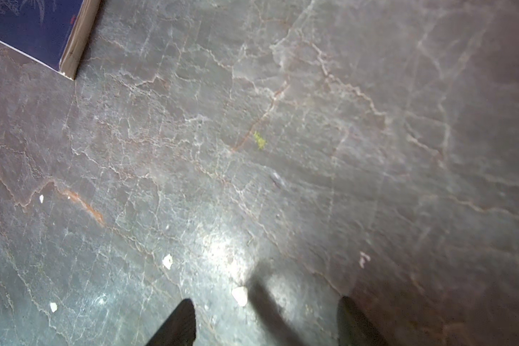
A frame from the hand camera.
The z-distance from the camera to the book at (x=33, y=6) is 7.5 inches.
Seen from the hand camera, aiming at the book at (x=33, y=6) calls for a shift up.
Centering the tool tip on the book at (x=33, y=6) calls for a sideways translation of 7.2 inches left.
